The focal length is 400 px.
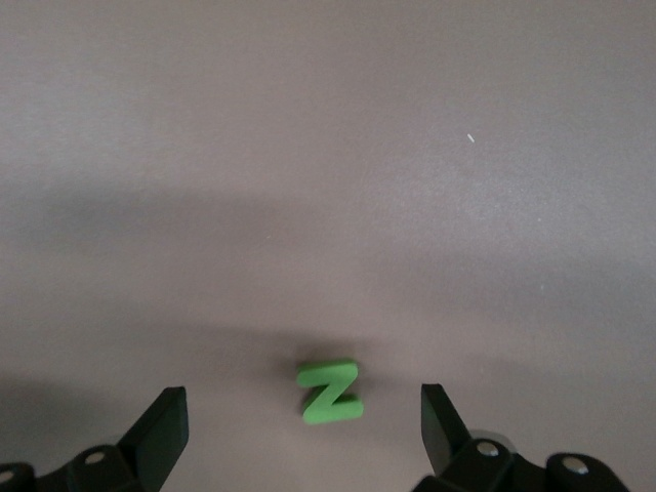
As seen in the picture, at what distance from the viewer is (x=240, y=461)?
0.702ft

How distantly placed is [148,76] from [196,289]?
108 millimetres

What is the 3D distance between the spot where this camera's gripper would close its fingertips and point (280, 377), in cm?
4.9

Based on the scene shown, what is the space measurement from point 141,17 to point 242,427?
213 millimetres

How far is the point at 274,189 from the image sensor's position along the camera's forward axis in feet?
0.652

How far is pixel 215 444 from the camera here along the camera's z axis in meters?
0.213

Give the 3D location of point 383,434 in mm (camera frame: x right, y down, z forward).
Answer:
(29, 101, 214)

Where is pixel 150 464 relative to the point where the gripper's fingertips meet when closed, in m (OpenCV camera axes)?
(-0.043, 0.005, -0.047)

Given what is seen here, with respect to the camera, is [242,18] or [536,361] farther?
[536,361]

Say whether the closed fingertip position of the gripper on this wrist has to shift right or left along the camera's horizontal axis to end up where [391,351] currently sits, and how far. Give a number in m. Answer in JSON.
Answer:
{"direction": "right", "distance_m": 0.043}

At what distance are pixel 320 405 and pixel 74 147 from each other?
180 mm

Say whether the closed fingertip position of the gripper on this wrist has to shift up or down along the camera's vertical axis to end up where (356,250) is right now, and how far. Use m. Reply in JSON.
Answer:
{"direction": "up", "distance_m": 0.058}

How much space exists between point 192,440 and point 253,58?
0.657 feet

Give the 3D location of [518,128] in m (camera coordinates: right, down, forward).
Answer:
(0.094, -0.060, 0.198)

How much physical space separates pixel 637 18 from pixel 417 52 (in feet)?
0.358

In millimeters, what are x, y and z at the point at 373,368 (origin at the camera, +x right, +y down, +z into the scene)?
(23, 64, 210)

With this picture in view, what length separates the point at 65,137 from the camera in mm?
194

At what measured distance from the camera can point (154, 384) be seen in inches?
8.20

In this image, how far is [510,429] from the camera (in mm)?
215

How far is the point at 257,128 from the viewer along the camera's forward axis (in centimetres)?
19.6

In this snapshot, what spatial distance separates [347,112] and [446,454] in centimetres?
15.3

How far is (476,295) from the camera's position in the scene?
8.14 inches

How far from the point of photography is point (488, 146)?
0.653 ft

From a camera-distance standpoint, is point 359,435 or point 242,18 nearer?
point 242,18
